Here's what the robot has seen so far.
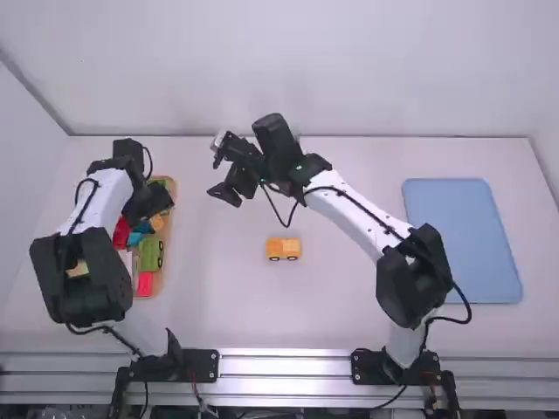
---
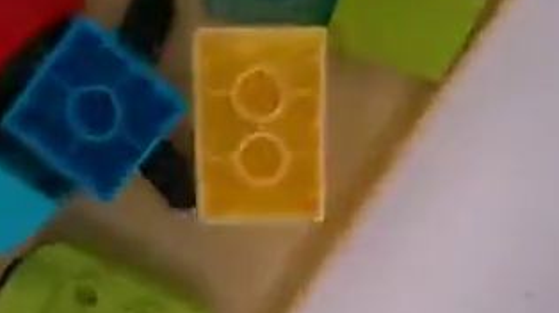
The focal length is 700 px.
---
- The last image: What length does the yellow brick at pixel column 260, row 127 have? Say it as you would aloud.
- Two inches.
